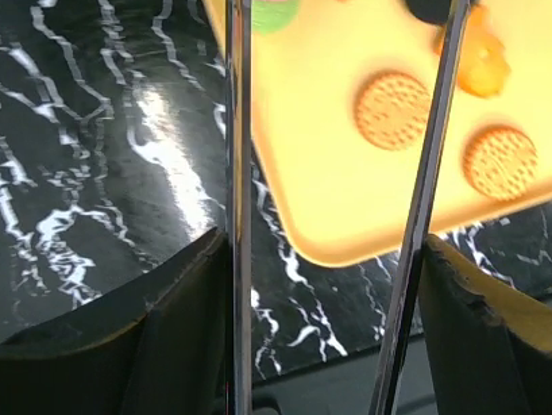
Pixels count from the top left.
<question>Does the orange cookie located at (500, 162) surpass 23 millimetres in width?</question>
<answer>yes</answer>
<question>For the log: distance between the tray located at (340, 189) and the orange cookie located at (500, 162), in millimeters?</question>
<answer>105 millimetres</answer>
<question>Compute the depth of the orange cookie located at (500, 162) in camera coordinates. I need it in millimeters.</question>
<answer>341 millimetres</answer>
